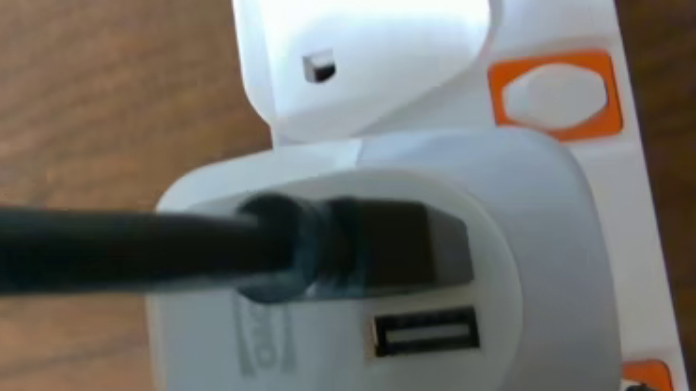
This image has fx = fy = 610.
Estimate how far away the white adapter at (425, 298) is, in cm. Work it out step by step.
Actual size ≈ 6.5 cm
Opposite edges: (152, 335), (608, 274)
Size in pixels = √((608 - 152)² + (335 - 274)²) = 460 px
Depth = focal length · actual size / size in pixels = 610 · 6.5 / 460 = 8.6 cm
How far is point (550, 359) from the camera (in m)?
0.075
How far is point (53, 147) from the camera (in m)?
0.176
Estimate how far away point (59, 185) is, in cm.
17.4
